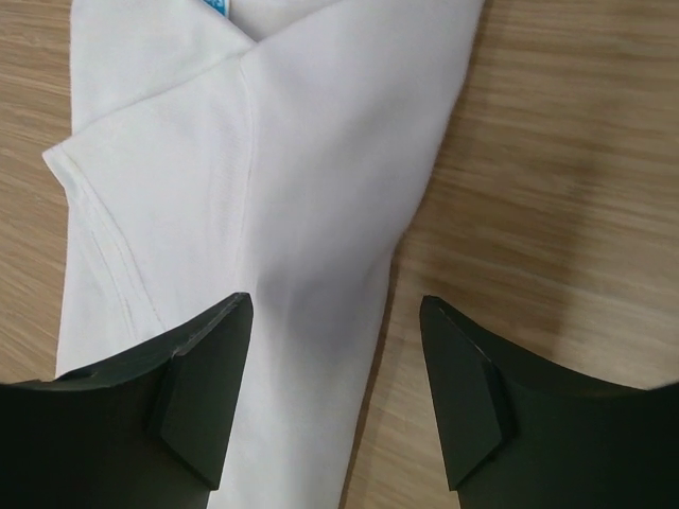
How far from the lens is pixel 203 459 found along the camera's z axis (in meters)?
0.101

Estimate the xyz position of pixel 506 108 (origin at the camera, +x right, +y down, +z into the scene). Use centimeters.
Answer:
(5.3, -4.7, 13.3)

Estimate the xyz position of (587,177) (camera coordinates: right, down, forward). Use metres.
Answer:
(0.076, -0.023, 0.126)

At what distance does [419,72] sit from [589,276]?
3.28 inches

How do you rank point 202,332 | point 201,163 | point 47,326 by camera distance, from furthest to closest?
point 47,326, point 201,163, point 202,332

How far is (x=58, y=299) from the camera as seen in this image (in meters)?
0.263

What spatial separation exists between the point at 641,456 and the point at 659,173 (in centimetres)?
10.3

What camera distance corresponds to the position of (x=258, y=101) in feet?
0.476

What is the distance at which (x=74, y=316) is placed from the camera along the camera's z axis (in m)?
0.257

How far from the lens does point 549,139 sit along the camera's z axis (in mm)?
129

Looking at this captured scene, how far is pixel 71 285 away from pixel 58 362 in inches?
2.39

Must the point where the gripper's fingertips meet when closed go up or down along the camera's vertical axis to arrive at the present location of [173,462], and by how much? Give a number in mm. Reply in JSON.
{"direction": "down", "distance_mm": 25}

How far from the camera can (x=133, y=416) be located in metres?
0.068

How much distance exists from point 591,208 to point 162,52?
187 millimetres

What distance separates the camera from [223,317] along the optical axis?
11.9cm

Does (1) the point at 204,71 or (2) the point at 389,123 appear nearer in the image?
(2) the point at 389,123

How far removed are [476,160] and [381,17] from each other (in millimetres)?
55

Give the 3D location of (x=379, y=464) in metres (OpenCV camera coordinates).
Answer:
(0.016, 0.090, 0.177)

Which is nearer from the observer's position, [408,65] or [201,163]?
[408,65]

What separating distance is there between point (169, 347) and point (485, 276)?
10.4 centimetres

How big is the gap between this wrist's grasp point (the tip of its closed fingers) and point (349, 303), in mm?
8

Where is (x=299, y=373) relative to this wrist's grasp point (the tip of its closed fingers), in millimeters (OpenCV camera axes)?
(-13, 29, 13)

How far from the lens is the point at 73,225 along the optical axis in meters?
0.242

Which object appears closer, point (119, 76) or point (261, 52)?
point (261, 52)

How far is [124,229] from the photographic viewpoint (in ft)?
0.730

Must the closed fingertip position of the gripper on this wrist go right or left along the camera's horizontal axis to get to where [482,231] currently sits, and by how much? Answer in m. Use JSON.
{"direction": "right", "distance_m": 0.051}

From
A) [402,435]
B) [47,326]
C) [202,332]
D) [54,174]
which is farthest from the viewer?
[47,326]
